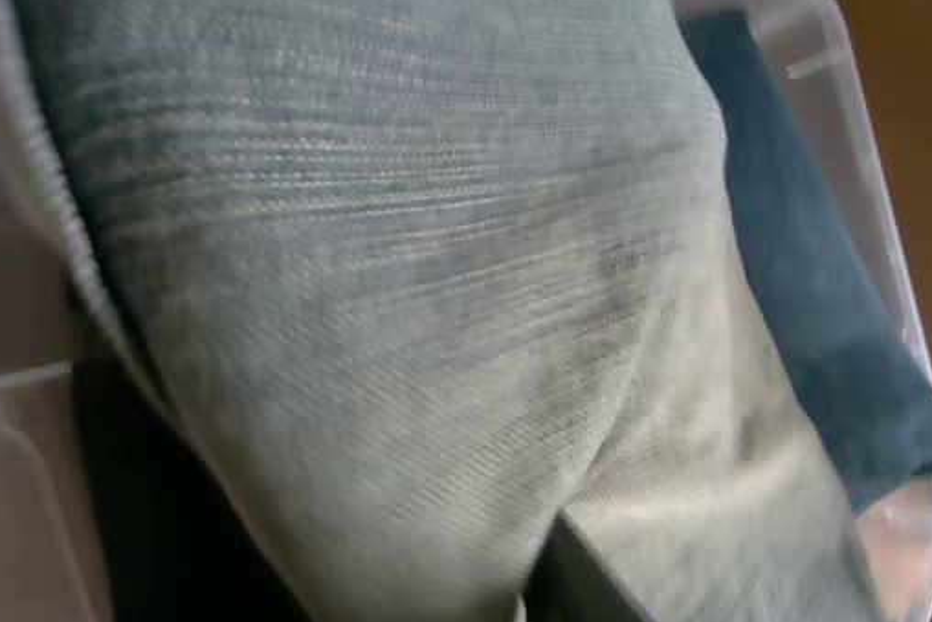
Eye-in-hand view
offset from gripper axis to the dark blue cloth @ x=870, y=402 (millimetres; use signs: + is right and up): 163, -62
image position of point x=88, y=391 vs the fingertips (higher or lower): higher
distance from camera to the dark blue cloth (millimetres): 240
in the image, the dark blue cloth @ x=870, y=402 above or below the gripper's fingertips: above
